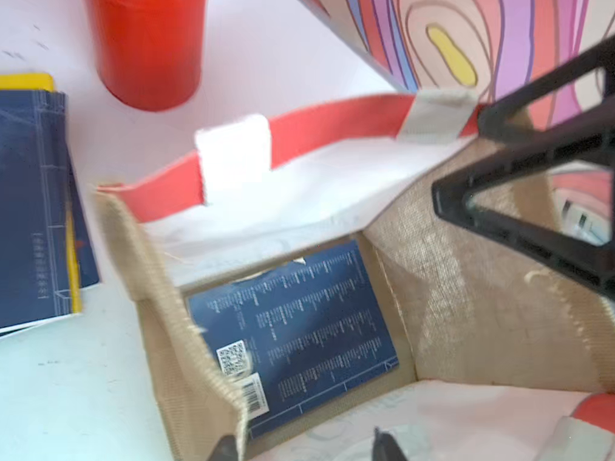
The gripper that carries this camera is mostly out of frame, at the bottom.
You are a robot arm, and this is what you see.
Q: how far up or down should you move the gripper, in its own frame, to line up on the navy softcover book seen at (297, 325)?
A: 17.7 cm down
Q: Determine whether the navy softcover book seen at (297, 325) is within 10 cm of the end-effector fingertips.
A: No
